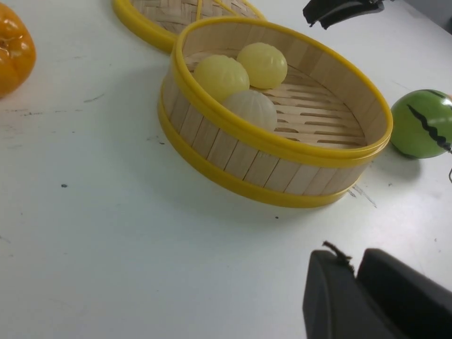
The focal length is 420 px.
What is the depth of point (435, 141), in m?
0.46
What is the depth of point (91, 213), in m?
0.31
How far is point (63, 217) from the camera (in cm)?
30.2
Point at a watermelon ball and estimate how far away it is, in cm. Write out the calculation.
Position in the image: (427, 112)
Endpoints: (426, 158), (428, 89)
Span in pixels = sqrt((428 - 426)**2 + (158 - 89)**2) = 69 px
Actual span ~ 7.4 cm
Distance = focal length * actual span / span in pixels = 420 * 7.4 / 69 = 45.0 cm
